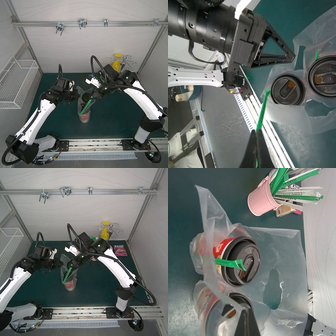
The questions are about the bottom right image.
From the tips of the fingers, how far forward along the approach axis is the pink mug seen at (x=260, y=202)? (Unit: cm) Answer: 34.4 cm from the fingertips.
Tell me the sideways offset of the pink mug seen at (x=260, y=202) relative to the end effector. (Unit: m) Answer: Best guess: 0.048 m to the right.
